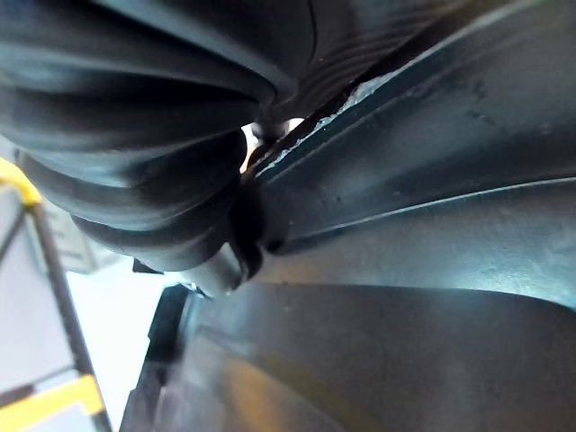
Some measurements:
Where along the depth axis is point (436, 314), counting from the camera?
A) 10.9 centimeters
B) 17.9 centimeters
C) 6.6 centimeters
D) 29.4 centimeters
C)
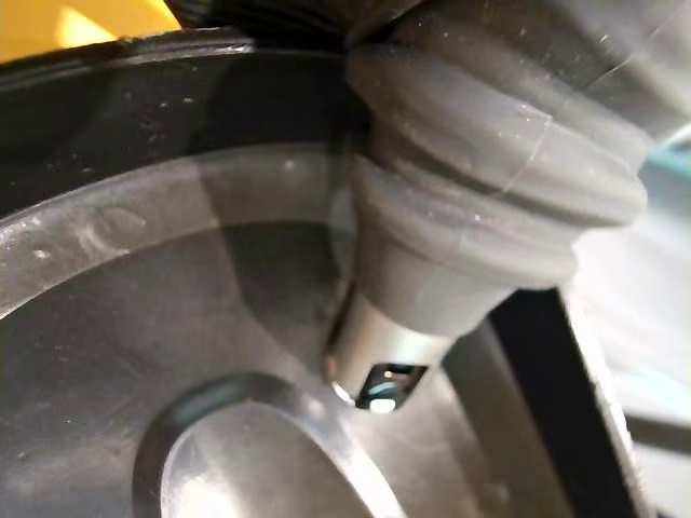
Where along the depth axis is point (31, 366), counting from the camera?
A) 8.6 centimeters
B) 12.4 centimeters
A)
